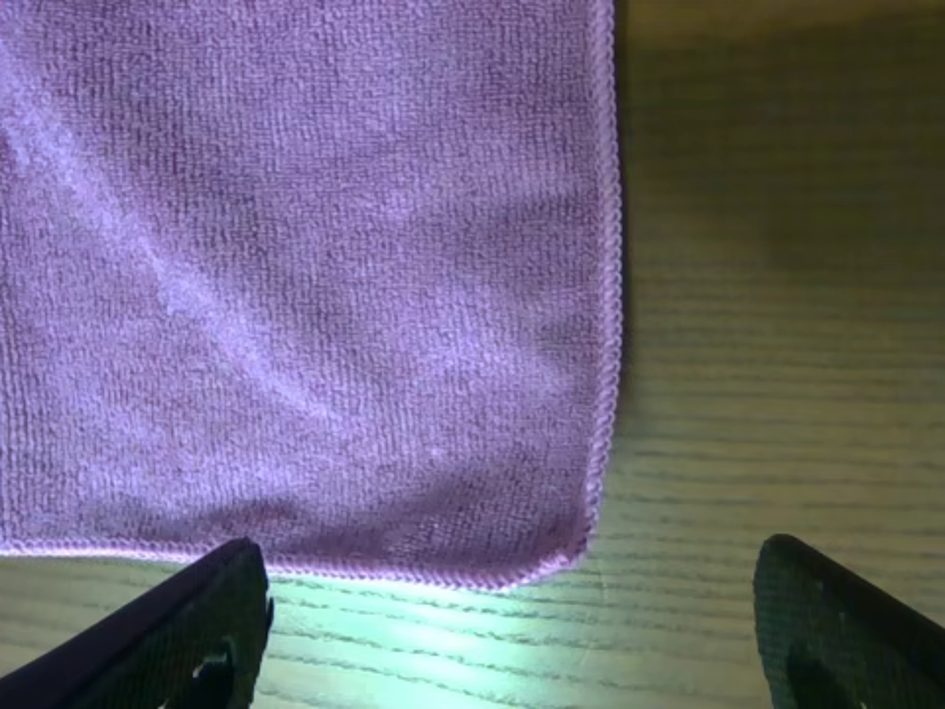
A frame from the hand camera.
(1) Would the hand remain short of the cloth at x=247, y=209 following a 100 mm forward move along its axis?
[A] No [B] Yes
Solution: A
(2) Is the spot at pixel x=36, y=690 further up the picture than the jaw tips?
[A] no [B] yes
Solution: A
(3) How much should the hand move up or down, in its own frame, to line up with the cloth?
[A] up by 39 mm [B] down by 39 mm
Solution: A
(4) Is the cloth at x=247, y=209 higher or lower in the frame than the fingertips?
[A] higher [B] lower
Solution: A
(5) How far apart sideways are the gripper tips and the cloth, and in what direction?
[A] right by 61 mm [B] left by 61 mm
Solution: B
